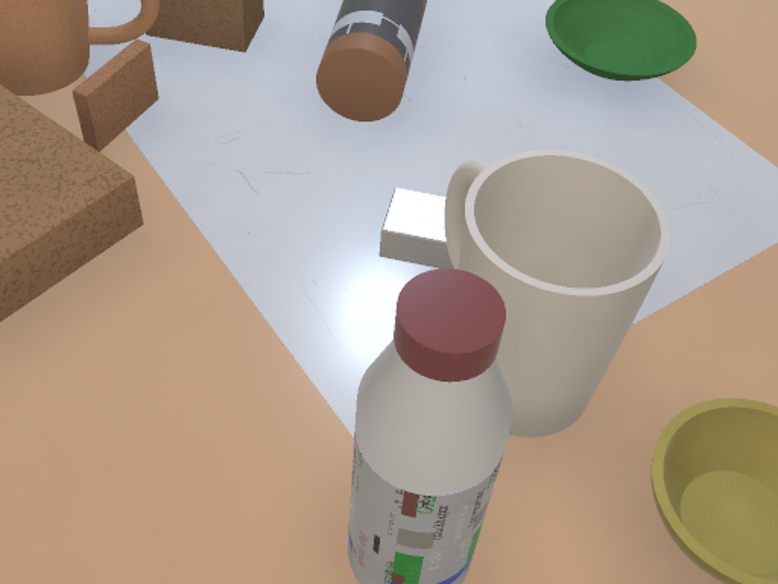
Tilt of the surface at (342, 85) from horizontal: 90 deg
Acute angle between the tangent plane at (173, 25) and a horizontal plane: 90 deg
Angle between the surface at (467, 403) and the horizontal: 69 deg
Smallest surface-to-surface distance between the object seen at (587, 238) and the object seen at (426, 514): 37 millimeters
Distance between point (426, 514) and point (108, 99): 309 millimeters
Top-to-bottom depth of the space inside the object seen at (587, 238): 96 millimeters
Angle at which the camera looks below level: 49 deg
